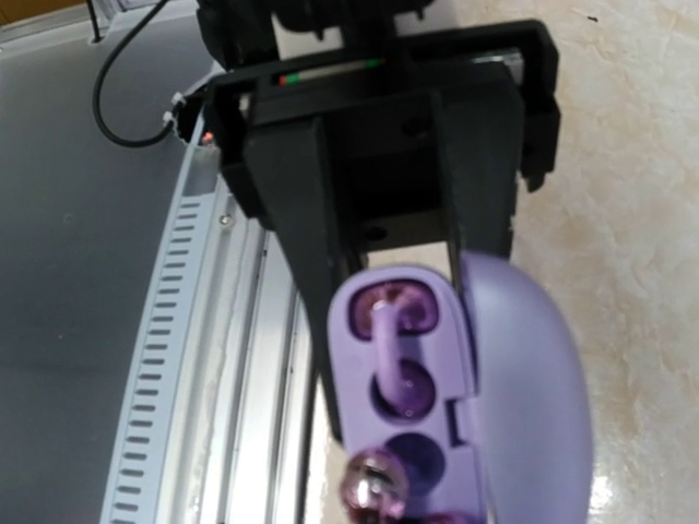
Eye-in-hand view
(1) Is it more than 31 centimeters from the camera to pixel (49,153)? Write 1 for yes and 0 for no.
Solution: 1
